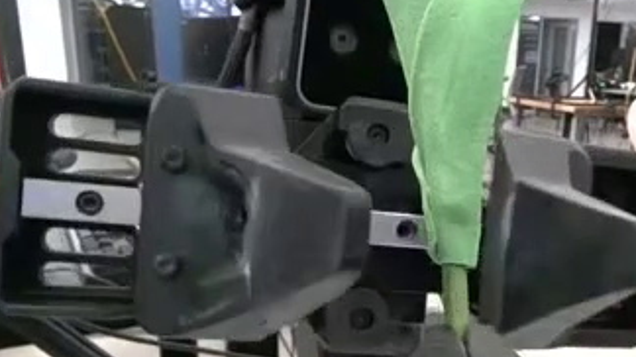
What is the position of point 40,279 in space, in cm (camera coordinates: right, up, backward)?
(-7.0, -2.6, -16.9)

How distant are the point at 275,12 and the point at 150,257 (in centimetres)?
12.7

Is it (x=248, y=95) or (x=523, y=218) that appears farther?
(x=248, y=95)

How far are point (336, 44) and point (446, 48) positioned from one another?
9.3 centimetres

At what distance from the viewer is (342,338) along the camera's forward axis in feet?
0.609

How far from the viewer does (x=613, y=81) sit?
457.2 centimetres

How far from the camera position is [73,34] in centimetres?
482.4

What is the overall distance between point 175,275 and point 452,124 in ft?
0.250

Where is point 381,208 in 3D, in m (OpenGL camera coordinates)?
(0.019, -0.009, -0.184)

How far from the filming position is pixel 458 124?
115mm

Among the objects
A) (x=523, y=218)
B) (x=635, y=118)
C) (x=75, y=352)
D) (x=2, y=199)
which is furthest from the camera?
(x=75, y=352)

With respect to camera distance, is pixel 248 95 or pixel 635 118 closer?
pixel 248 95

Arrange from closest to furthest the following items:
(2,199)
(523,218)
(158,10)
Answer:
(523,218) → (2,199) → (158,10)

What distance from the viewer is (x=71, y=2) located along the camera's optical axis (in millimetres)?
4809

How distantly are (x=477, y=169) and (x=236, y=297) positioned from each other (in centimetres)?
5.7

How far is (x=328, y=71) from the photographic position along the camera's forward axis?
8.06 inches

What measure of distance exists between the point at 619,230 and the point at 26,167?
0.449ft

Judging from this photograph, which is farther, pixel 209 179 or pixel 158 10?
pixel 158 10

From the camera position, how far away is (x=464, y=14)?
0.112 m

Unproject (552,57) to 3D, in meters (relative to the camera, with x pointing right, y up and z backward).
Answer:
(1.872, 0.963, -4.958)

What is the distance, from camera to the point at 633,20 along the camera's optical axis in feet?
15.572

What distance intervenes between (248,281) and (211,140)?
0.037m

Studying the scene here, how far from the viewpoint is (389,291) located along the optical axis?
184 millimetres
